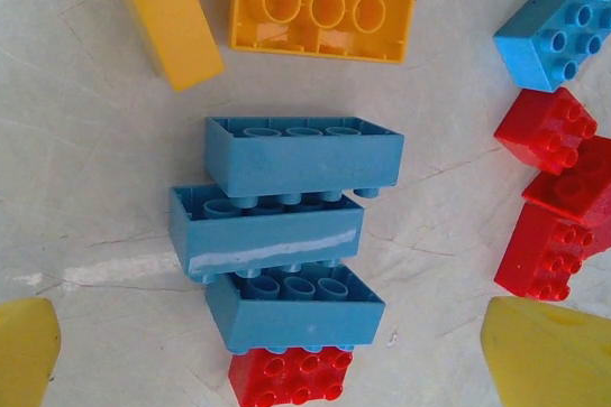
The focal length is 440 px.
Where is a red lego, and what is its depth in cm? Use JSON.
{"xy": [266, 379], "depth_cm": 17.7}
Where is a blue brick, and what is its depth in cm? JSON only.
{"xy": [258, 312], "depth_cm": 15.2}
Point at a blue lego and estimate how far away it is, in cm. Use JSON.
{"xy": [561, 28], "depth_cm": 18.4}
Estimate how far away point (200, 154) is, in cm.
16.2
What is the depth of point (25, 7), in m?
0.129
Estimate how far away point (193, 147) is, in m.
0.160
